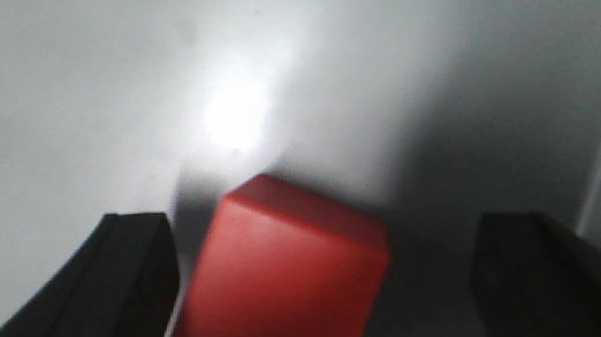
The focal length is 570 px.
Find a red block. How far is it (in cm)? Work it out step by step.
Position in the image: (287, 277)
Edge pixels: (198, 261), (363, 325)
Span in pixels = √((363 - 198)² + (325 - 261)²) = 177 px
Physical span ≈ 3.4 cm
Depth = focal length · physical span / span in pixels = 570 · 3.4 / 177 = 10.9 cm
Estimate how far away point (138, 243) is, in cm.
10.3
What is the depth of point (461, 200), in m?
0.147
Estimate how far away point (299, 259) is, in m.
0.112
